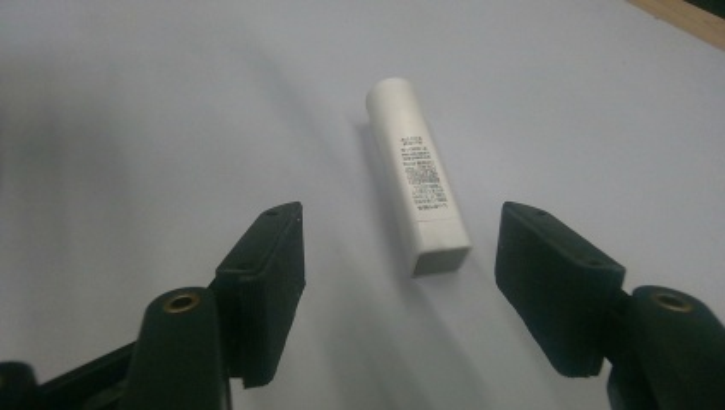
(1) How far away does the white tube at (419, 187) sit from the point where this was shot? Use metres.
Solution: 0.137 m
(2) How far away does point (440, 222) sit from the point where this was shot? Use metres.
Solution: 0.128 m
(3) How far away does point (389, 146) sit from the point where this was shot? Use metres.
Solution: 0.153 m
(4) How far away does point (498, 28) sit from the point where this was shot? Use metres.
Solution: 0.253 m
